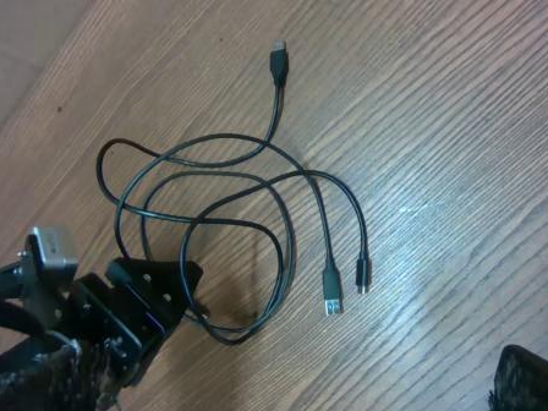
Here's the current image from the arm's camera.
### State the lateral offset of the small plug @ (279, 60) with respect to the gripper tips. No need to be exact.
3 centimetres left, more or less.

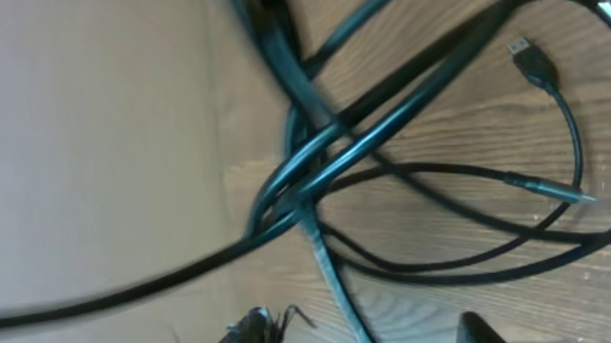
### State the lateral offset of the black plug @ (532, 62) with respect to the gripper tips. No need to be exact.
10 centimetres right, more or less.

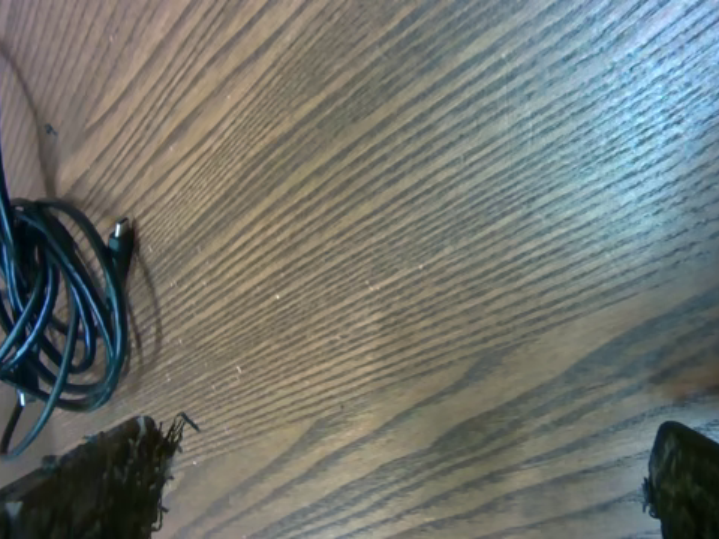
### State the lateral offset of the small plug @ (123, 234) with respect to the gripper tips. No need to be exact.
13 centimetres left, more or less.

